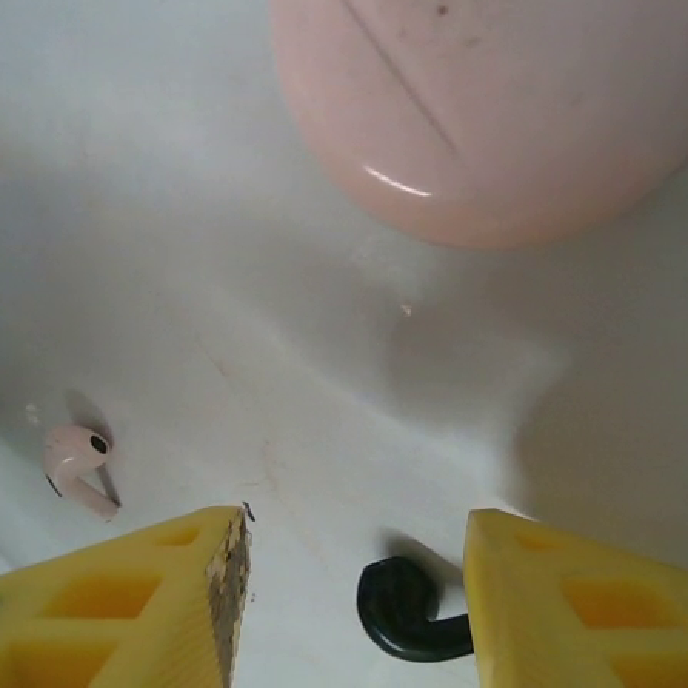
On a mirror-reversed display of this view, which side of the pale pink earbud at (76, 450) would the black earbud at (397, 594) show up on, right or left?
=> Left
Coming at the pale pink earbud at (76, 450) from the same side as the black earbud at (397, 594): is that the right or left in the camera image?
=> Right
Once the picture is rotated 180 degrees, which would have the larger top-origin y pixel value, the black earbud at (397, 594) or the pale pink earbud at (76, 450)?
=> The pale pink earbud
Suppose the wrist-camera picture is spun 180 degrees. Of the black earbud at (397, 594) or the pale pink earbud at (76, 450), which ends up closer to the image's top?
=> The black earbud
